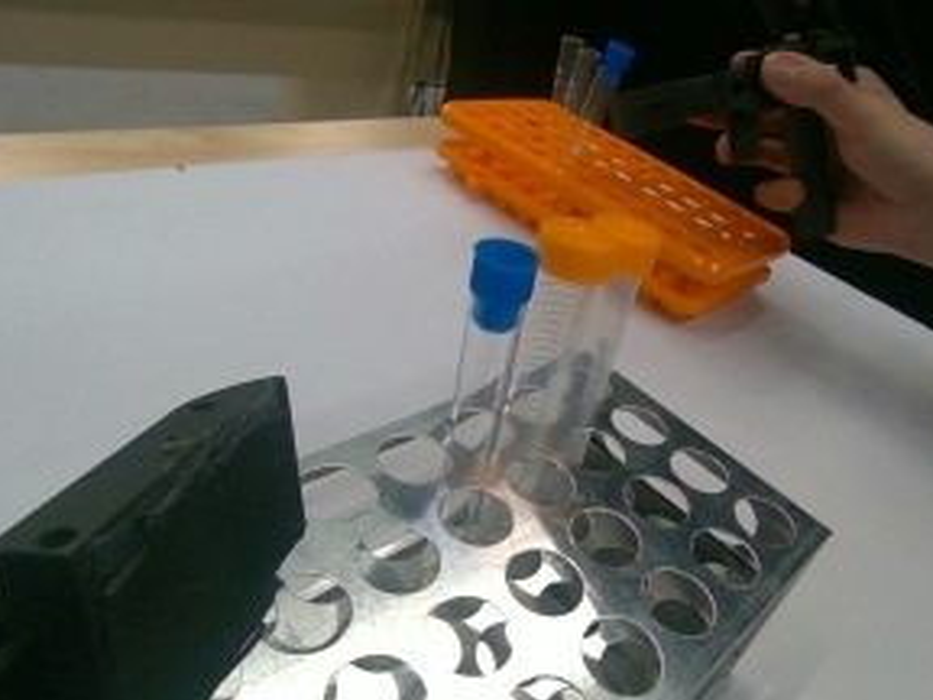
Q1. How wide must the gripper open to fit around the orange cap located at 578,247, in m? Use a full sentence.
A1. The span of the orange cap located at 578,247 from edge to edge is 0.02 m.

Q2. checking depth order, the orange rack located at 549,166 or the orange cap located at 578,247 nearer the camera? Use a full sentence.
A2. The orange rack located at 549,166 and the orange cap located at 578,247 differ in depth, and the closer of them is the orange cap.

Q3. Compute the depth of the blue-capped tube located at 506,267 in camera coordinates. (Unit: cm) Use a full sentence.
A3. The blue-capped tube located at 506,267 sits 16 cm from the camera.

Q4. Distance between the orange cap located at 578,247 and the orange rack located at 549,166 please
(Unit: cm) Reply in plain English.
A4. Straight-line distance, the orange cap located at 578,247 to the orange rack located at 549,166: 30 cm.

